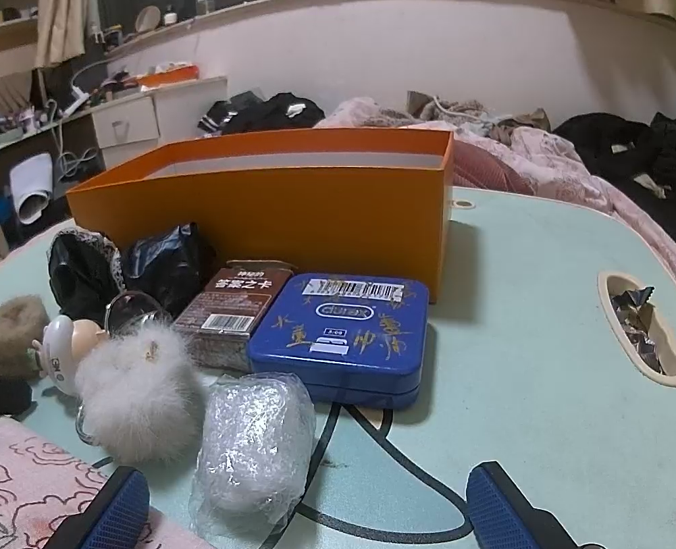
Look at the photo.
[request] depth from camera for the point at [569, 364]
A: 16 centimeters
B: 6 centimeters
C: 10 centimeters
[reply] A
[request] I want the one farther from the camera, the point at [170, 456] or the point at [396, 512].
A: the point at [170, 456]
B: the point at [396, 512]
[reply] A
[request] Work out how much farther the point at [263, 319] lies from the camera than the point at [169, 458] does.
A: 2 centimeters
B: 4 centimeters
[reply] B
